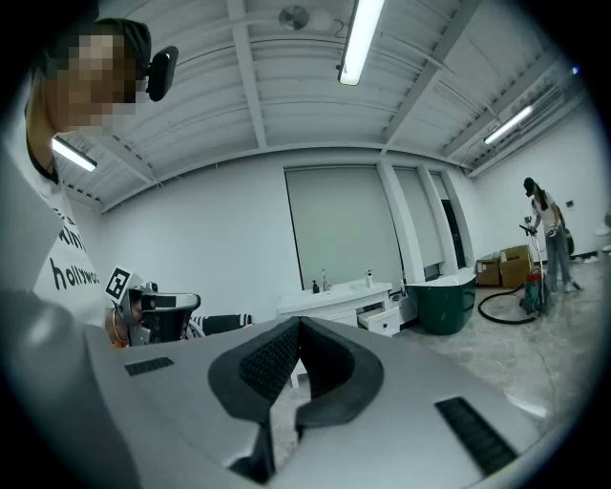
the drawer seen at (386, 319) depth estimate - 1.025 metres.
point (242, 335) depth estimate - 0.079 metres.
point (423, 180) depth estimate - 2.351 metres.
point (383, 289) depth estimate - 1.290 metres.
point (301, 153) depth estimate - 2.077 metres.
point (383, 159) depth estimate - 2.210 metres.
